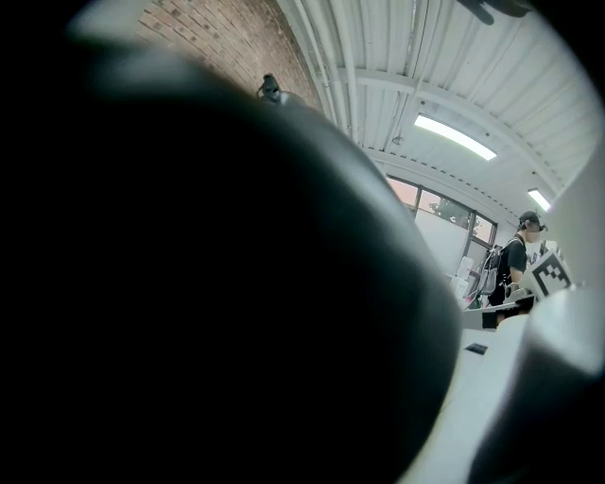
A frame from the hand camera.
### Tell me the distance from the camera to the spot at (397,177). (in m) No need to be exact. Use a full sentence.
The camera sees the spot at (397,177) at a depth of 2.7 m.

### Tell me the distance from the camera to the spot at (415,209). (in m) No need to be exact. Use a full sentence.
The camera sees the spot at (415,209) at a depth of 2.8 m.

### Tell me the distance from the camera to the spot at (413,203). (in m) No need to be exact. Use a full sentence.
The camera sees the spot at (413,203) at a depth of 2.7 m.

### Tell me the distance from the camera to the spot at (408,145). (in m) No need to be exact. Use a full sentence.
The camera sees the spot at (408,145) at a depth of 1.9 m.

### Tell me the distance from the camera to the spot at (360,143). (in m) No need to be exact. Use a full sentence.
The camera sees the spot at (360,143) at a depth of 2.5 m.

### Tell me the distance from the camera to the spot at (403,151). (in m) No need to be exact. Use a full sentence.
The camera sees the spot at (403,151) at a depth of 2.2 m.

